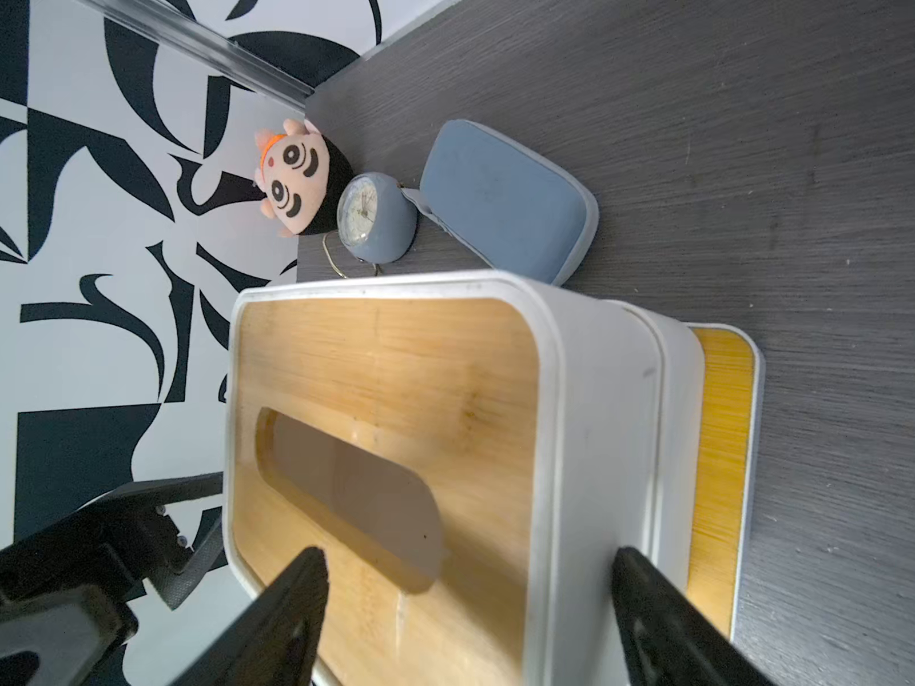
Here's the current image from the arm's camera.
1. Name the side of the plush doll where the blue-grey soft pouch is, left or right.
right
2. One person says the plush doll is left of the blue-grey soft pouch in the camera view; another says right. Which word did the mistaken person use: left or right?
right
3. If the true camera distance of the blue-grey soft pouch were mistakenly recorded as the distance of the plush doll, would the recorded value for the plush doll be too low or too high?
too low
4. Which of the blue-grey soft pouch or the plush doll could a straight wire from the camera reach using the shorter length?
the blue-grey soft pouch
